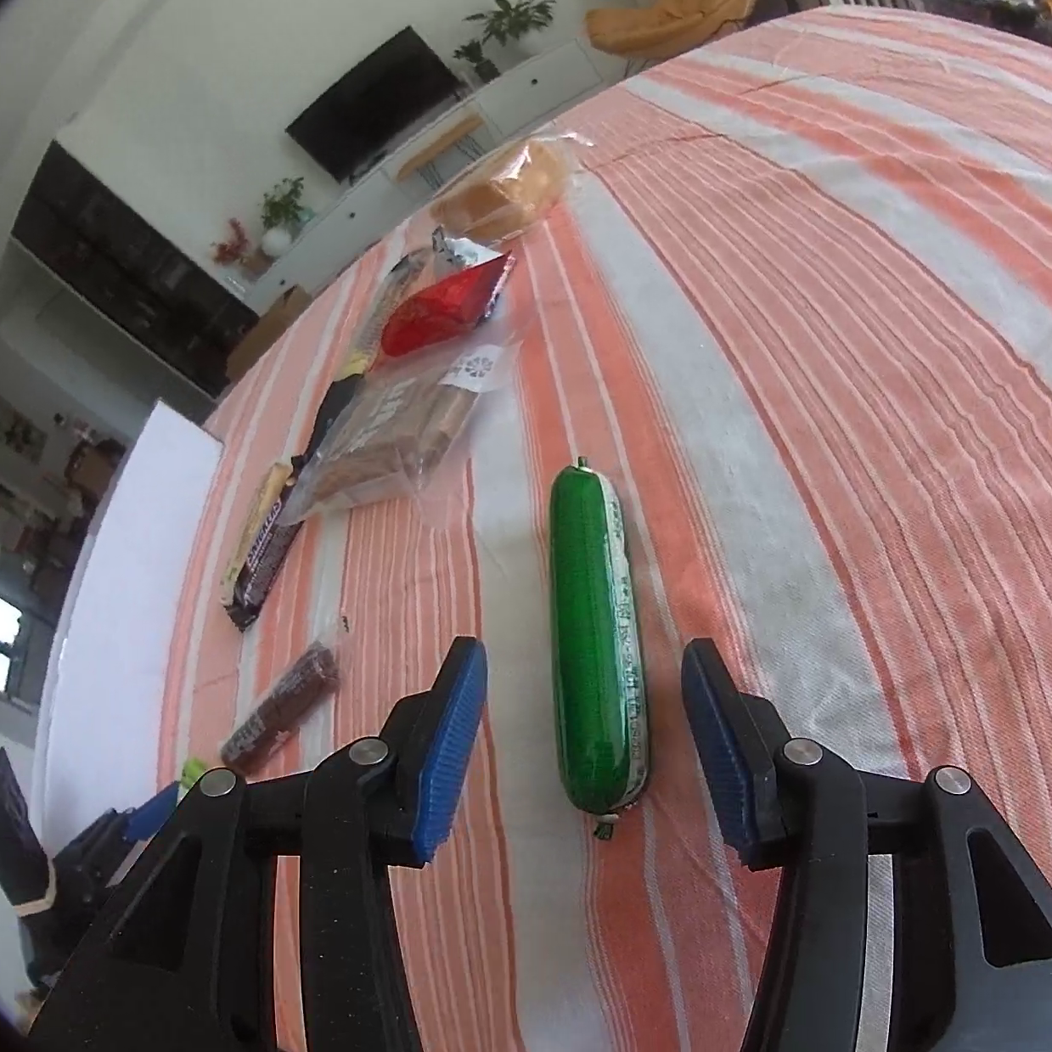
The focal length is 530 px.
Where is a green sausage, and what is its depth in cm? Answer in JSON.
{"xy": [596, 657], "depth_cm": 12.1}
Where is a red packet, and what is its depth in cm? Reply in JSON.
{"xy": [450, 308], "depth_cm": 22.5}
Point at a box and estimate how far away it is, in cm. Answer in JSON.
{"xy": [295, 300], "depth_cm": 245.7}
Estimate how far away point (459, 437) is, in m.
0.23
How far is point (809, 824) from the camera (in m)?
0.06
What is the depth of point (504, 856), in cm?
12.4
